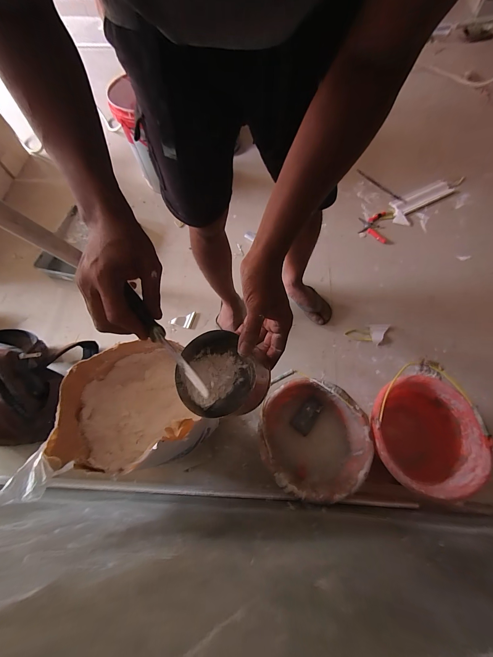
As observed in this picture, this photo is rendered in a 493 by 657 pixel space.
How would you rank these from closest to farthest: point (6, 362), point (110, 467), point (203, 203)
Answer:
point (110, 467) < point (203, 203) < point (6, 362)

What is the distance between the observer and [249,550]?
1.134 feet

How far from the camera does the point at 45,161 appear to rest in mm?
1540

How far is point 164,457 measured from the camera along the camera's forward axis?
0.537m

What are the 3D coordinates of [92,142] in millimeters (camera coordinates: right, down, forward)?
(-175, -211, 308)

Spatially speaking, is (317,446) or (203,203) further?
(317,446)

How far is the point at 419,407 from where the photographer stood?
2.912 ft

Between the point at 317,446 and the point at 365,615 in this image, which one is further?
the point at 317,446

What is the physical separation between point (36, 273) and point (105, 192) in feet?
4.466

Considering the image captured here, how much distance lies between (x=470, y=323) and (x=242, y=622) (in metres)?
1.292

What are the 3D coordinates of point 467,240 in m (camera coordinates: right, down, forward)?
(0.976, -0.389, 1.180)

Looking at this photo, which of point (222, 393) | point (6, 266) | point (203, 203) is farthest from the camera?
point (6, 266)

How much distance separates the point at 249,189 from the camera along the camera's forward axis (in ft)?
4.744

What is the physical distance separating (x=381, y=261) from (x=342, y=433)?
77.6 centimetres

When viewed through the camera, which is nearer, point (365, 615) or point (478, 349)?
point (365, 615)

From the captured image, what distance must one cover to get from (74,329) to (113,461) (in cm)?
75.8

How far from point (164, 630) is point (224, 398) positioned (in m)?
0.203

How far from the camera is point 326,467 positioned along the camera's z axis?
0.740 meters

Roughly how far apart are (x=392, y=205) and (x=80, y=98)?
4.561 ft

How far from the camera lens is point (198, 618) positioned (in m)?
0.207

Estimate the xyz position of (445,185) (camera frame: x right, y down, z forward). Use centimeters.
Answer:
(103.7, -74.6, 139.0)

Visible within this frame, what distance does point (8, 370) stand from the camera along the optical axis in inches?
26.89

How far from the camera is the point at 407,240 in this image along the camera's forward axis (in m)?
1.215
